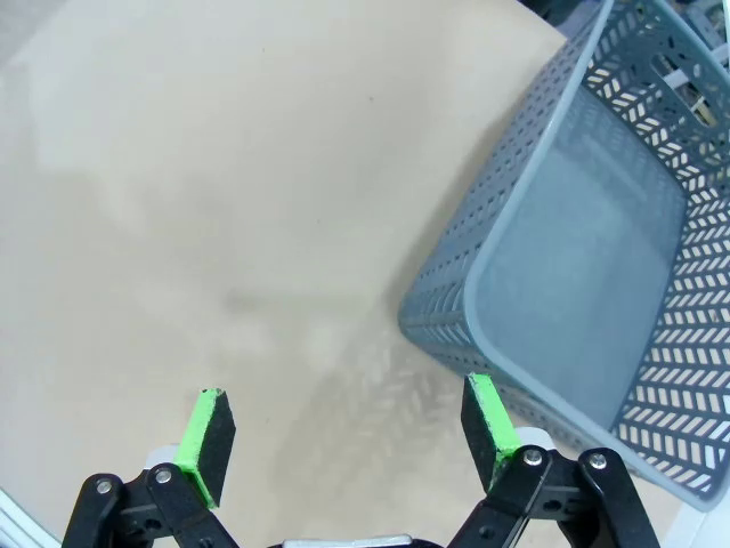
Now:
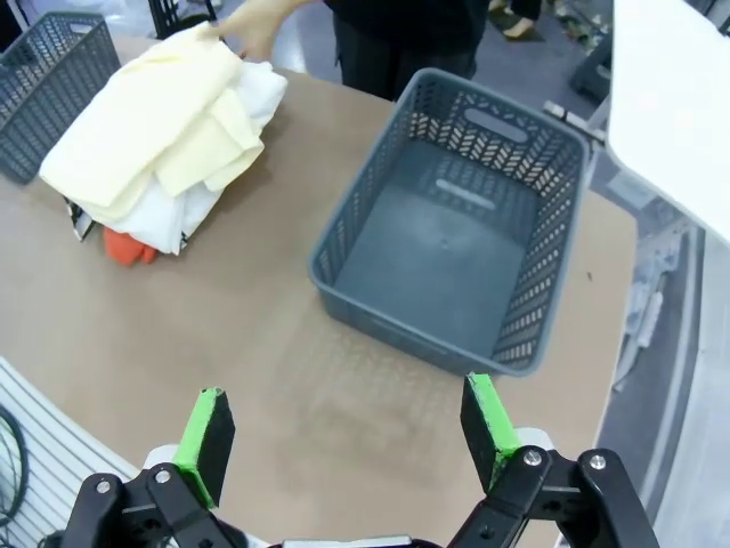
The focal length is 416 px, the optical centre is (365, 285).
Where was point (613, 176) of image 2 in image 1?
hidden
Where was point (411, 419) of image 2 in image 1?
hidden
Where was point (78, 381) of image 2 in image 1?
out of view
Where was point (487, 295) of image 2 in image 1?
[626, 329]
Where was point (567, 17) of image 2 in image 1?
out of view
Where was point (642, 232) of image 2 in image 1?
hidden
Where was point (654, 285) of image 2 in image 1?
hidden
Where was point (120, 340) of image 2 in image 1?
[24, 322]
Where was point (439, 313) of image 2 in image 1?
[569, 350]
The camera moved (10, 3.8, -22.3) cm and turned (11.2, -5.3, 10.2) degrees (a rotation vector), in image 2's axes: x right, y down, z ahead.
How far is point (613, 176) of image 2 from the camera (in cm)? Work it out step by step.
Match in image 1: hidden, so can't triangulate
Depth: about 157.2 cm
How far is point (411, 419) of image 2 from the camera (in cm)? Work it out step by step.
Match in image 1: hidden, so can't triangulate
Depth: about 43.6 cm
